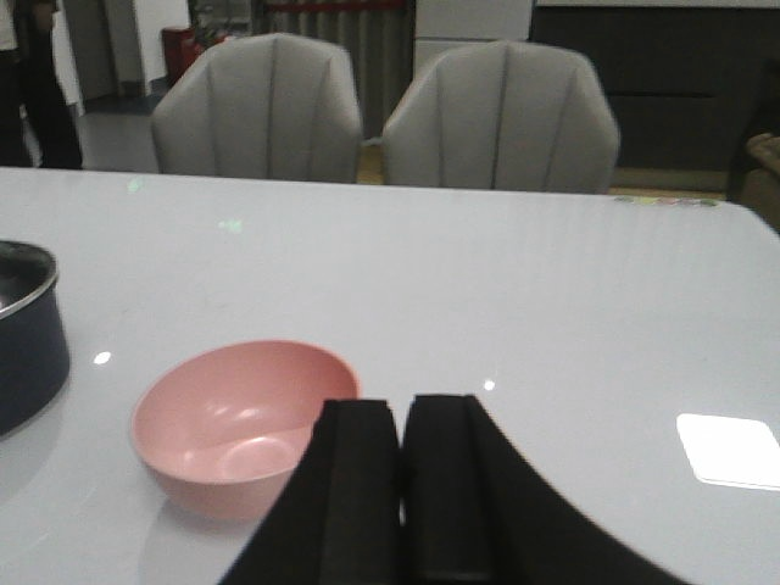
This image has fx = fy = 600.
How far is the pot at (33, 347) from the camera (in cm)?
45.6
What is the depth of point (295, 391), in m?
0.410
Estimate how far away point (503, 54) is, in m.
1.257
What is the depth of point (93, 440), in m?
0.416
